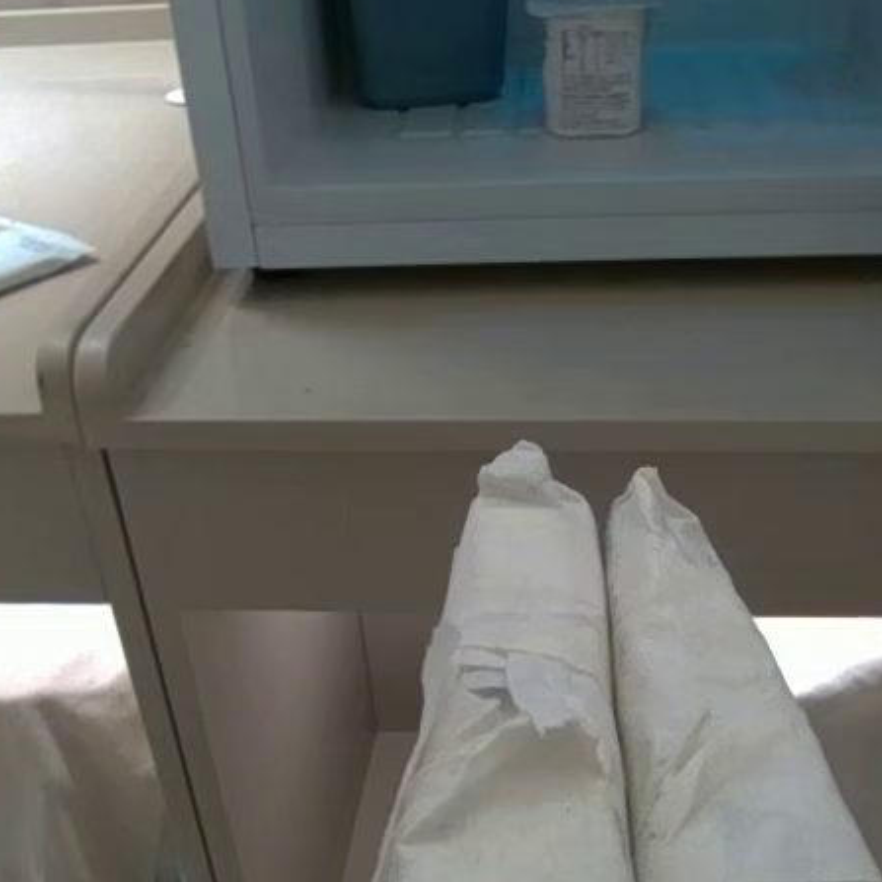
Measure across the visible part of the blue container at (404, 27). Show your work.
Physical size ≈ 8.2 cm
Edges: (347, 31), (507, 22)
Size in the image = √((507 - 347)² + (31 - 22)²) = 160 px
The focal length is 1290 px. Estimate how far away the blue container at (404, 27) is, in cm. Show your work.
Depth = focal length · physical size / size in the image = 1290 · 8.2 / 160 = 66.1 cm
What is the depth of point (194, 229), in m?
0.637
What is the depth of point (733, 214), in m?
0.593
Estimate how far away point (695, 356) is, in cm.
55.9
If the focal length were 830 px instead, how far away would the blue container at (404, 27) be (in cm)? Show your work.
Depth = focal length · physical size / size in the image = 830 · 8.2 / 160 = 42.5 cm
